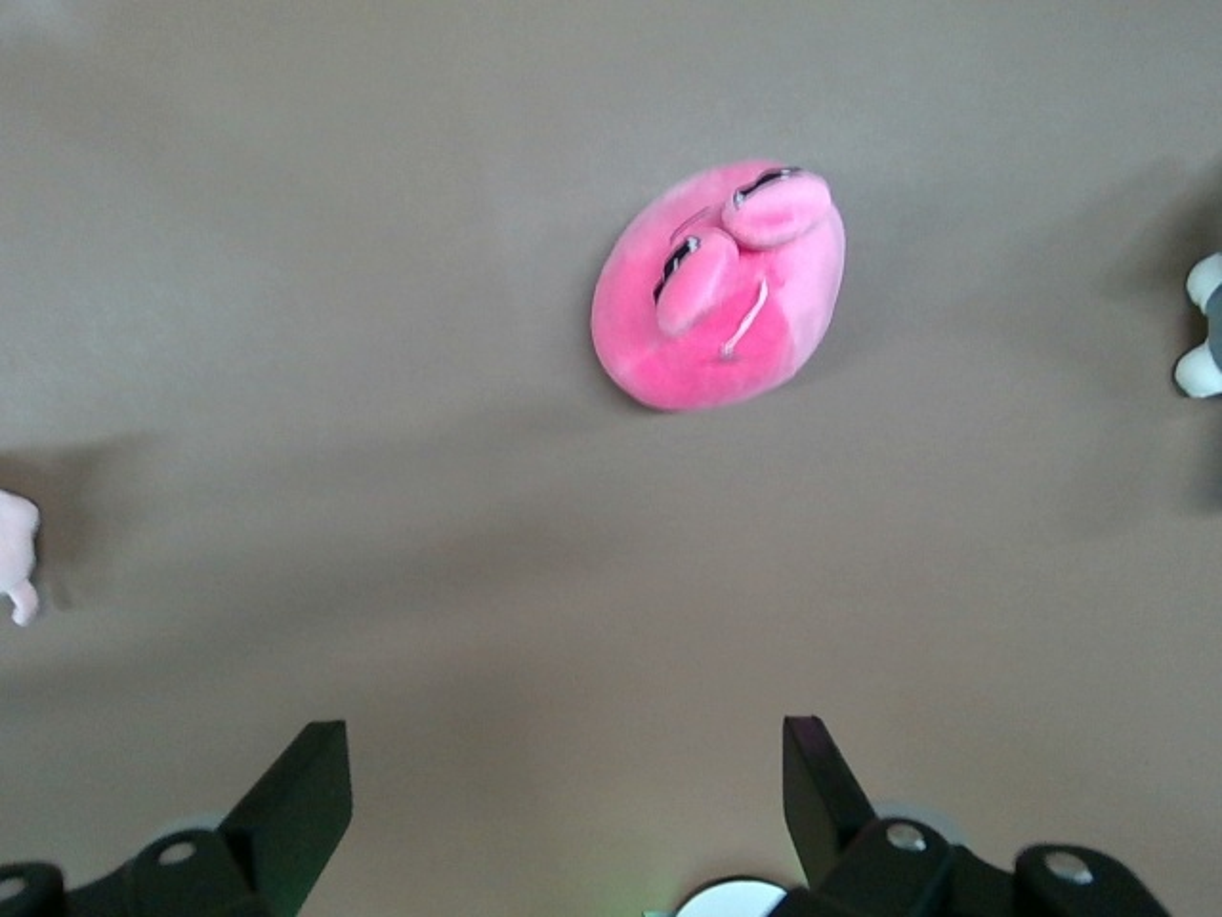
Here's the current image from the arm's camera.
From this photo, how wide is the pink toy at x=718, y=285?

16.3 cm

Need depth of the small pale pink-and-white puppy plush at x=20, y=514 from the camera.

61.0 cm

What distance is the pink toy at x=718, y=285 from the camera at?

42.8 cm

